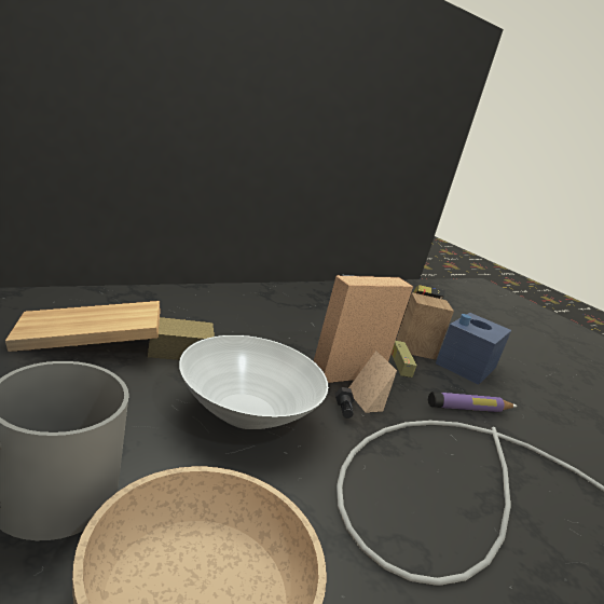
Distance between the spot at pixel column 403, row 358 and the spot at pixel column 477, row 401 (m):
0.10
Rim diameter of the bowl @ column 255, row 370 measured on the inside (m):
0.14
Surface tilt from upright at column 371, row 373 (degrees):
24
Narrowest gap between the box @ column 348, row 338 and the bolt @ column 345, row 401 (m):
0.03
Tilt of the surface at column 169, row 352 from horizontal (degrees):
90
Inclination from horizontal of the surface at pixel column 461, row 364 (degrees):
90
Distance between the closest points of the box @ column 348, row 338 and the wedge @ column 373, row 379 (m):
0.02
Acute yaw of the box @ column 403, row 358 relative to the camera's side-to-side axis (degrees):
87
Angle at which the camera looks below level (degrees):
21
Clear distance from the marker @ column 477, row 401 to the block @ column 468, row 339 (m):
0.05
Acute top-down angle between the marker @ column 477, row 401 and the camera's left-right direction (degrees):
12
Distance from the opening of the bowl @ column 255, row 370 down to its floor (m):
0.05
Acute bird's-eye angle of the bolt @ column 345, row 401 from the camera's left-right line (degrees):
88
